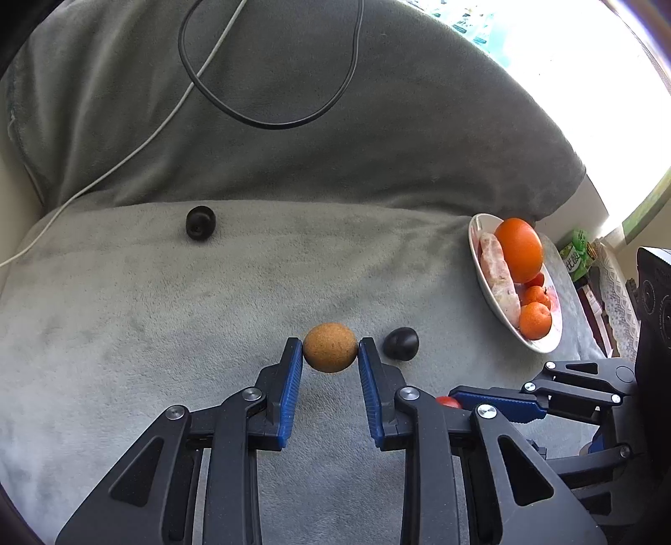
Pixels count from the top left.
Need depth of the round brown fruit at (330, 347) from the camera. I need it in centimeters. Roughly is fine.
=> roughly 11 cm
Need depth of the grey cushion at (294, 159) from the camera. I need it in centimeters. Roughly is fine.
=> roughly 22 cm
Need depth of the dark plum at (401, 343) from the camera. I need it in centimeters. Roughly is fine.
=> roughly 16 cm
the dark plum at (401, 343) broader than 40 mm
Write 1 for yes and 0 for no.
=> 0
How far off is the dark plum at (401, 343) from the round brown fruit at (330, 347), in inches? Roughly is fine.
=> roughly 3 in
